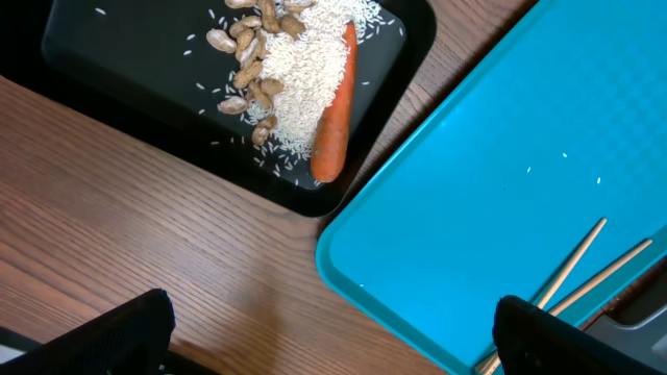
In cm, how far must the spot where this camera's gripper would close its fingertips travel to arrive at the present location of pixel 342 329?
30.1

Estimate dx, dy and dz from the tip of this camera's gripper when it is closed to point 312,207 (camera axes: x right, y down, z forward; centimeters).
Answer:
(-1.9, -1.7, 20.2)

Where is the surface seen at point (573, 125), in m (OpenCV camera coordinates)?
(0.225, -0.059, 0.316)

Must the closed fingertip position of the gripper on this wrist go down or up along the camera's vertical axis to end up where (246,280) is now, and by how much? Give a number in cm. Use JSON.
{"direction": "down", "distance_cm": 5.9}

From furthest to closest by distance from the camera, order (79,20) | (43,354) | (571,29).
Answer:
(571,29), (79,20), (43,354)

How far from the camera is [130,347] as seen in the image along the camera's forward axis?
77 mm

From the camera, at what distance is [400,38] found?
0.278m

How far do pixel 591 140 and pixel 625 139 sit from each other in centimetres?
3.6

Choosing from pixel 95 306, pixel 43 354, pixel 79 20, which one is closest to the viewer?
pixel 43 354

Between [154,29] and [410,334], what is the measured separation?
0.375 metres

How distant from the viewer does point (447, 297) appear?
36.7 cm

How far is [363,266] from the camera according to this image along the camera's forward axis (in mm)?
345

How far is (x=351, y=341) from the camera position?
1.237 feet

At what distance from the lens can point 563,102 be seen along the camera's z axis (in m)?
0.308

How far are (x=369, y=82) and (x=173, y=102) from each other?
0.536 ft

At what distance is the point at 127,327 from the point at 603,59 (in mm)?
392

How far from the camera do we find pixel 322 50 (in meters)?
0.263

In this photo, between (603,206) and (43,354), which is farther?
(603,206)

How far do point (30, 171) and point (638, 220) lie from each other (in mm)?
590

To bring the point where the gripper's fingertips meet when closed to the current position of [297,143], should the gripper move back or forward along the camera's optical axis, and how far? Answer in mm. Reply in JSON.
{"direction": "forward", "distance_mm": 199}

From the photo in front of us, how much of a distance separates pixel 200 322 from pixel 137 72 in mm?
247

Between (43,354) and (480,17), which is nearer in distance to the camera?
(43,354)

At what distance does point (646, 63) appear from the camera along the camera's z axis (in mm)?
303

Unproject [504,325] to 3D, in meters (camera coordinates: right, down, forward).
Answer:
(0.046, 0.037, 0.090)

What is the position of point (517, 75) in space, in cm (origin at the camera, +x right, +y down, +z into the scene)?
(16.1, -10.0, 29.6)

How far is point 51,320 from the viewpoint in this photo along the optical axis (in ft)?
1.088

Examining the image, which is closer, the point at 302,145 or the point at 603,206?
the point at 302,145
